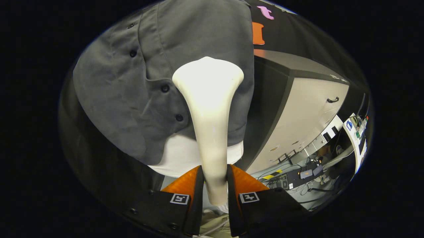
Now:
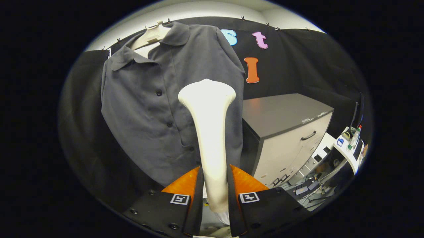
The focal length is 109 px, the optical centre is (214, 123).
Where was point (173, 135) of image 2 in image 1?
[137, 71]
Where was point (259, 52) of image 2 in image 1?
[265, 20]
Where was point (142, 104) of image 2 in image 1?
[111, 45]
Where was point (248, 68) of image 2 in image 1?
[252, 32]
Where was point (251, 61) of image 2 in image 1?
[256, 26]
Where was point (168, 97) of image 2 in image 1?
[141, 25]
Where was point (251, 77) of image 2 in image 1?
[256, 39]
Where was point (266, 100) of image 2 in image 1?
[277, 52]
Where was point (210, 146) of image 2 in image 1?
moved
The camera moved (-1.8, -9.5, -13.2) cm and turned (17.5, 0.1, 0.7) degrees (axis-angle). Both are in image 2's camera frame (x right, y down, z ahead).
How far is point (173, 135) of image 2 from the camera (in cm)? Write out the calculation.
In image 1: (137, 71)
Lens distortion: too large to triangulate
Depth by eye: about 28.5 cm
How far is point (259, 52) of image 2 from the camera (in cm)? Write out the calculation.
In image 1: (265, 20)
Lens distortion: too large to triangulate
Depth by eye: about 87.9 cm
